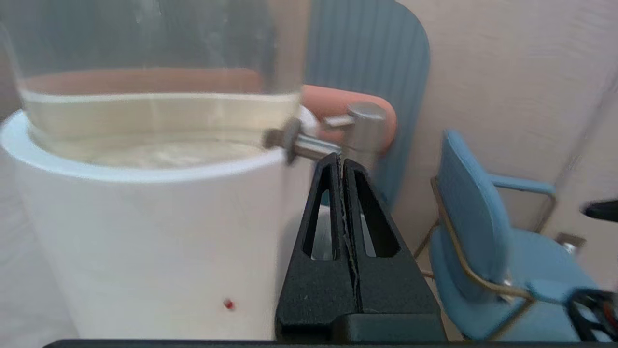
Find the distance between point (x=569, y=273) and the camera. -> approximately 101 centimetres
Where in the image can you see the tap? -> (x=358, y=128)
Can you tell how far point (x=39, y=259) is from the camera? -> approximately 42 centimetres
